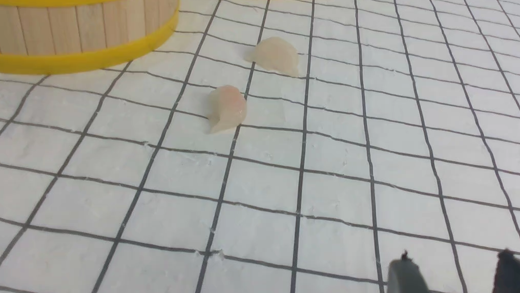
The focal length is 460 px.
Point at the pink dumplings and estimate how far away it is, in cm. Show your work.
Position in the image: (226, 108)
Edges: (208, 111), (246, 104)
Size in pixels = √((246 − 208)² + (111 − 104)²) = 39 px
Physical size ≈ 2.9 cm
Depth = focal length × physical size ÷ size in pixels = 460 × 2.9 ÷ 39 = 34.2 cm
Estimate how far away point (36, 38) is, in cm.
33.4
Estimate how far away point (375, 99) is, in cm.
39.1
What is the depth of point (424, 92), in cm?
41.1
